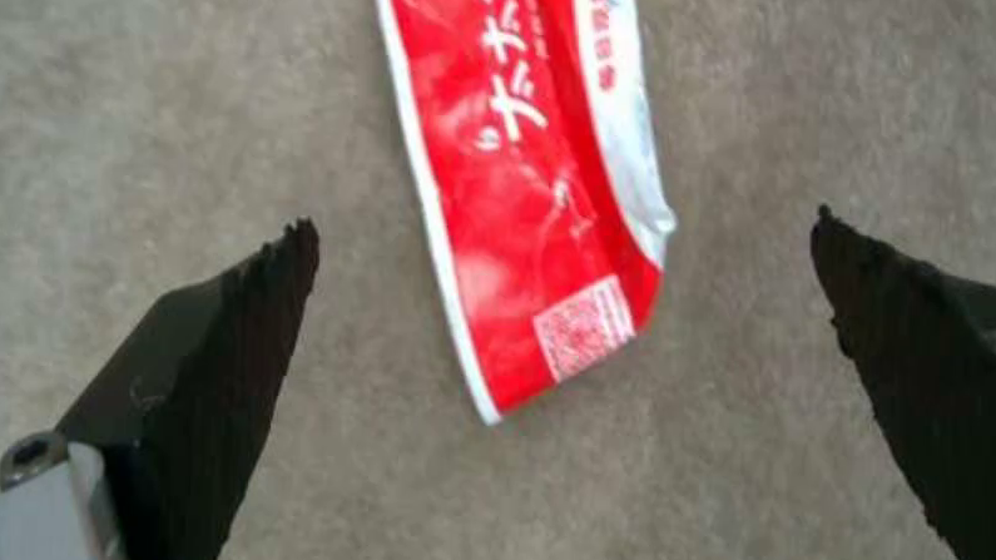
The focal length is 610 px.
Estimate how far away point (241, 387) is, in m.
0.093
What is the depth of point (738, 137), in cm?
29.3
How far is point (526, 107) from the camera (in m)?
0.238
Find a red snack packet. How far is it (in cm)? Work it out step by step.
Position in the image: (519, 159)
Edge pixels: (413, 175), (651, 125)
Size in the image = √((651 − 413)² + (175 − 125)²) = 243 px
True size ≈ 9.3 cm
Depth = focal length × true size ÷ size in the image = 610 × 9.3 ÷ 243 = 23.3 cm
